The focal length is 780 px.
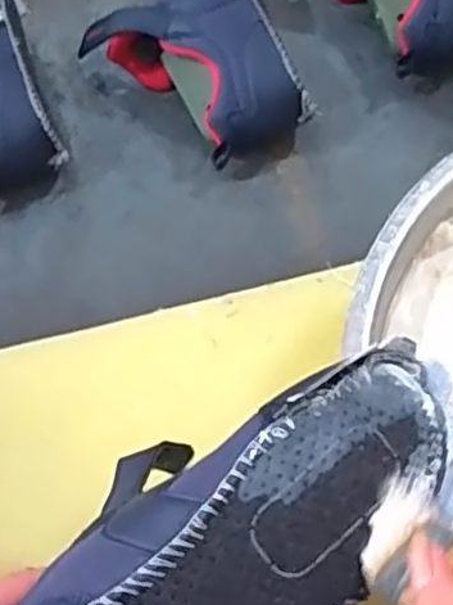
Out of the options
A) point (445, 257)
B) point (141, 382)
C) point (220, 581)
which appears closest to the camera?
point (220, 581)

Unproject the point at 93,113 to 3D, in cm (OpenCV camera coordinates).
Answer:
(-10.9, -15.4, 63.9)

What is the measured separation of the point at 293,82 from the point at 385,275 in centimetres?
21.5

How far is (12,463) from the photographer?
0.47 meters

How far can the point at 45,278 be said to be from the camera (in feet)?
1.92

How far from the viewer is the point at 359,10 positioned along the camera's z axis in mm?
661

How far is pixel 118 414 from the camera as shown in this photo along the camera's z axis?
484 millimetres

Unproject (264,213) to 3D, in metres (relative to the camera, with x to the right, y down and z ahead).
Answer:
(0.029, -0.067, 0.589)

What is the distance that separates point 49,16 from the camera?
27.14 inches

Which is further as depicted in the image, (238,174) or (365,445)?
(238,174)

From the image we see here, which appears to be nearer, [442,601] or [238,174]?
[442,601]

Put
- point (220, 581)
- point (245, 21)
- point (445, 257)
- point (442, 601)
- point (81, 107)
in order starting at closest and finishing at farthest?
point (442, 601)
point (220, 581)
point (445, 257)
point (245, 21)
point (81, 107)

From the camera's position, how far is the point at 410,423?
34.0cm

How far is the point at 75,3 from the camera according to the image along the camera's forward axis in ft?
2.30

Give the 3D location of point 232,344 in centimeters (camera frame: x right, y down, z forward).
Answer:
(0.4, 2.7, 49.3)

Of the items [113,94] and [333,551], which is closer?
[333,551]

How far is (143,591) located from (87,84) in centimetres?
46.8

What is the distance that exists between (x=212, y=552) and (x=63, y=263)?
33.5cm

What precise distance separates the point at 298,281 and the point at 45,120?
0.22m

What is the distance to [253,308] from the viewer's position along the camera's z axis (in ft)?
1.64

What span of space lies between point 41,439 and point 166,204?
21.1 cm

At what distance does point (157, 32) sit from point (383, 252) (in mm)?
290

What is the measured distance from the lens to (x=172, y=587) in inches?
11.82
